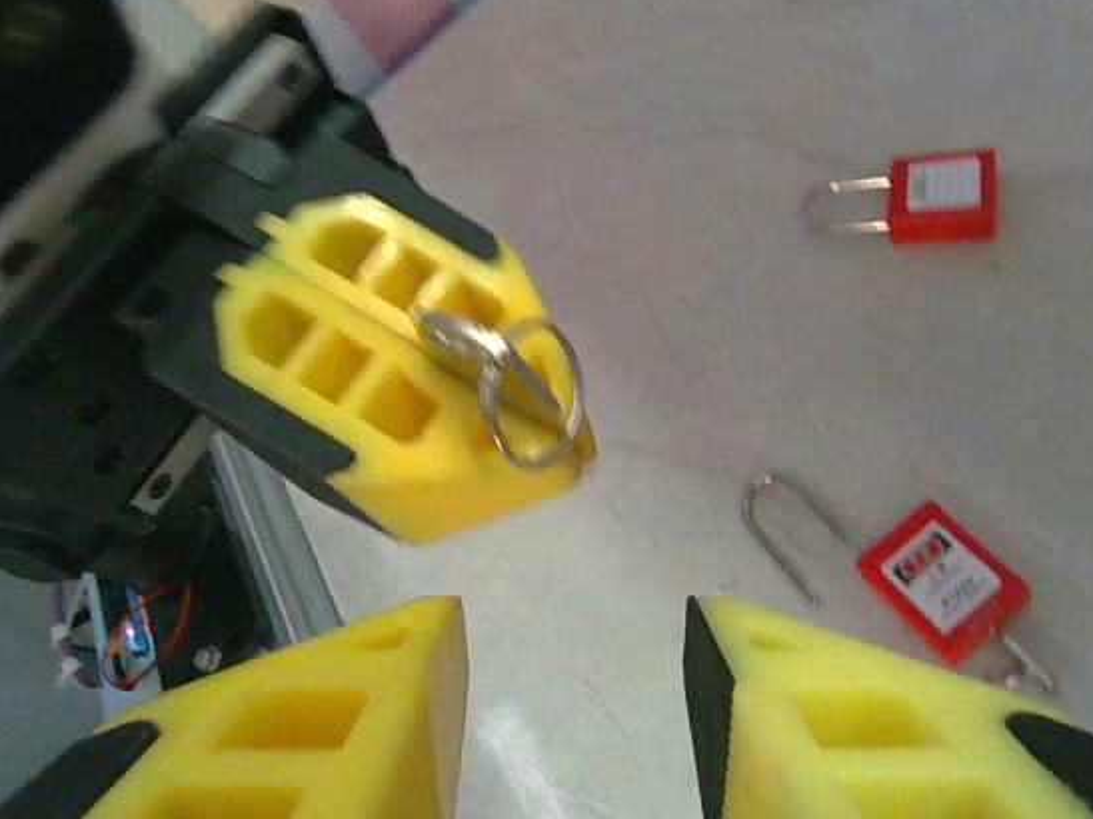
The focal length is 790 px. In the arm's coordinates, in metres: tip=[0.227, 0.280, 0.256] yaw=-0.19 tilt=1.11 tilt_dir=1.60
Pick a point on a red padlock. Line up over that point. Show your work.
Red padlock: at (940, 570)
Where the gripper would land: (851, 795)
Offset right in the image ~ 0.047 m
Offset up in the image ~ 0.067 m
Image right, in the arm's axes = (cos(yaw), sin(yaw)) = (cos(-0.19), sin(-0.19)) = (0.982, -0.189)
Image up, in the arm's axes = (-sin(yaw), cos(yaw)) = (0.189, 0.982)
Move = offset right * image right + offset up * image up = 0.047 * (0.982, -0.189) + 0.067 * (0.189, 0.982) = (0.059, 0.057) m
Goal = tip + move = (0.227, 0.280) + (0.059, 0.057) = (0.286, 0.337) m
Length of the move = sqrt(0.059**2 + 0.057**2) = 0.082 m
Lined up to begin with (within 0.02 m)? 0.082 >= 0.02, so no
